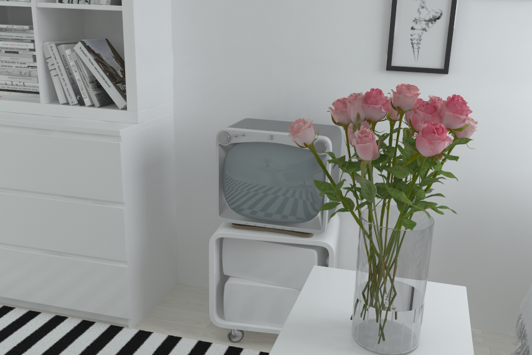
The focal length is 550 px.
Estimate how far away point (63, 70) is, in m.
2.174
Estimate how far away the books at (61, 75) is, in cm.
224.8
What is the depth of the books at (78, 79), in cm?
222.5
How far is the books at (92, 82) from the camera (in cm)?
221.3
